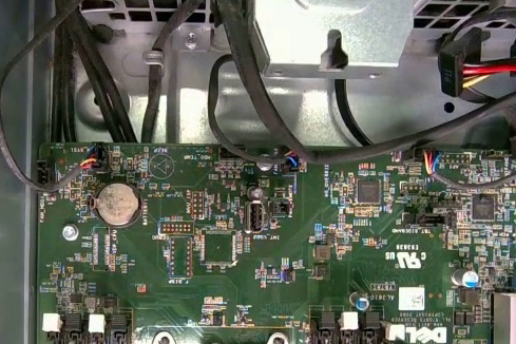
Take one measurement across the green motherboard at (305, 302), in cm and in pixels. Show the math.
Physical size ≈ 22.6 cm
Edges: (38, 296), (494, 307)
Size in pixels = √((494 - 38)² + (307 - 296)²) = 456 px
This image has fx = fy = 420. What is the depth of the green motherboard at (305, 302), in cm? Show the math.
Distance = focal length × physical size / size in pixels = 420 × 22.6 / 456 = 20.8 cm
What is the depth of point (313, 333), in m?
0.203
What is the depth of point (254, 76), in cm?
13.5
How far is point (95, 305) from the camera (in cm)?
20.2
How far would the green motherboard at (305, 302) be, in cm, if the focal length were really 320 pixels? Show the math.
Distance = focal length × physical size / size in pixels = 320 × 22.6 / 456 = 15.9 cm
